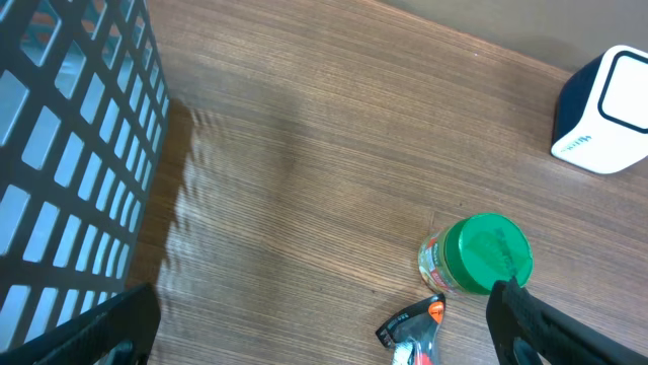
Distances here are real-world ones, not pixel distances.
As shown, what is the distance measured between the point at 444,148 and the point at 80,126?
1.167ft

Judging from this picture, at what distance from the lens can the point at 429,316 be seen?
0.297m

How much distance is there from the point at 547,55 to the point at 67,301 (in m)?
0.607

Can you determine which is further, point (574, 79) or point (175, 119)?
point (574, 79)

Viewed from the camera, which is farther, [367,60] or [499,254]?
[367,60]

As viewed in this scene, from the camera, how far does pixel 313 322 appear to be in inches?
12.08

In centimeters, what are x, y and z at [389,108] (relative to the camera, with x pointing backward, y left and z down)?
(-40.6, -8.0, -9.2)

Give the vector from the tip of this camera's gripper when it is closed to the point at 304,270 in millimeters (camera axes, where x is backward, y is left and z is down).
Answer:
(-228, 19, 51)

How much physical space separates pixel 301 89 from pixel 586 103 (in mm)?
331

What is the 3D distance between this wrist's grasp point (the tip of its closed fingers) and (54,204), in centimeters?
14.6

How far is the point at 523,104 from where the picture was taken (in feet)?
1.447

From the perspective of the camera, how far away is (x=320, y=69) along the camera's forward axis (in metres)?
0.412

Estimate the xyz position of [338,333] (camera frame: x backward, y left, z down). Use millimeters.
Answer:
(-307, -13, 140)

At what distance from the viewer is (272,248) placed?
326mm

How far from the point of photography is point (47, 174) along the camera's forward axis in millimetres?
148

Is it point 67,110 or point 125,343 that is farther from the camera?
point 67,110

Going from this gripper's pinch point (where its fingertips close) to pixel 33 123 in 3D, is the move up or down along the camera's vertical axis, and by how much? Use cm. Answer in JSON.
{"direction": "up", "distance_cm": 5.9}

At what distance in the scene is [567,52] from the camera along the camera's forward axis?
1.508 ft

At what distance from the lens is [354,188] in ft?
1.187

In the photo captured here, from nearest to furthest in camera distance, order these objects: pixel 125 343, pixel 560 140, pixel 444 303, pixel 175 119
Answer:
pixel 125 343
pixel 444 303
pixel 175 119
pixel 560 140

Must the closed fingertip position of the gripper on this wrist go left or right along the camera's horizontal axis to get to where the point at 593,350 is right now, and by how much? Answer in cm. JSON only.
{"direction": "right", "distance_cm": 5.0}

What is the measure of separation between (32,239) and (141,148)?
0.129 metres

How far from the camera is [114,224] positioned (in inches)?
9.14

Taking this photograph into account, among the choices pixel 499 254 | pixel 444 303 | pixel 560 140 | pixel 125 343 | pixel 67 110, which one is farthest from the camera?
pixel 560 140

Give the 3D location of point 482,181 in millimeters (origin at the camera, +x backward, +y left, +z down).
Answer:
(-389, -187, -2)

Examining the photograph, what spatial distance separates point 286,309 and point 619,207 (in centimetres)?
42.4
